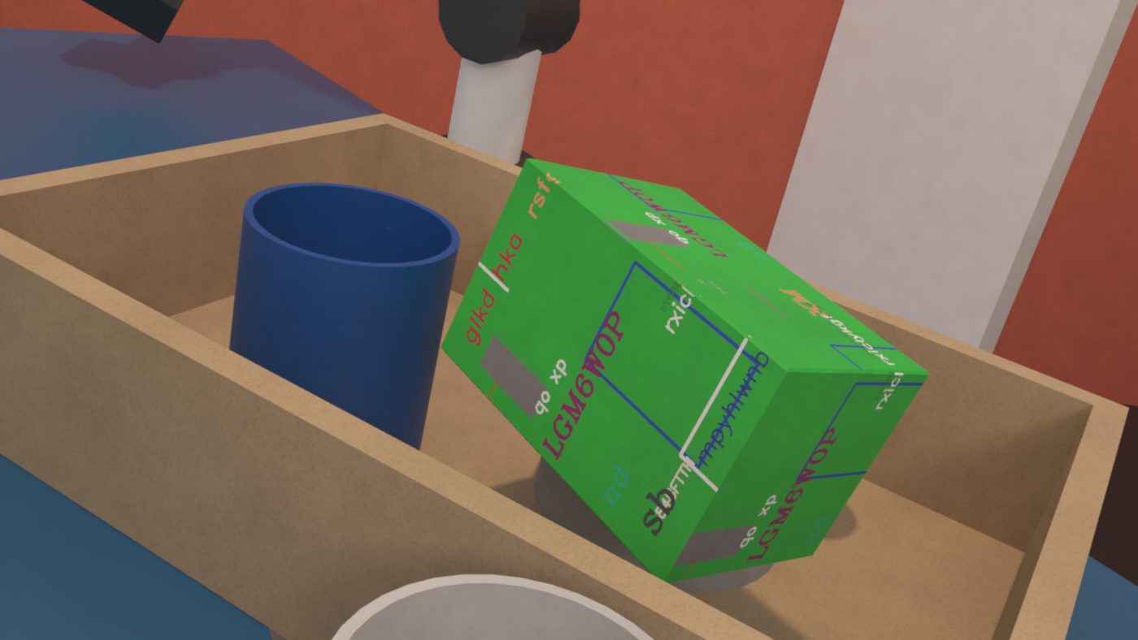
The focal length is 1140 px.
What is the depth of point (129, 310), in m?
0.350
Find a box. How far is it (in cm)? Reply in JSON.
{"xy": [675, 371], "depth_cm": 30.9}
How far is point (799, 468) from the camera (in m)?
0.320
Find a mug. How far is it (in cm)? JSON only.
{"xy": [346, 306], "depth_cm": 38.3}
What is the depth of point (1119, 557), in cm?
244.5
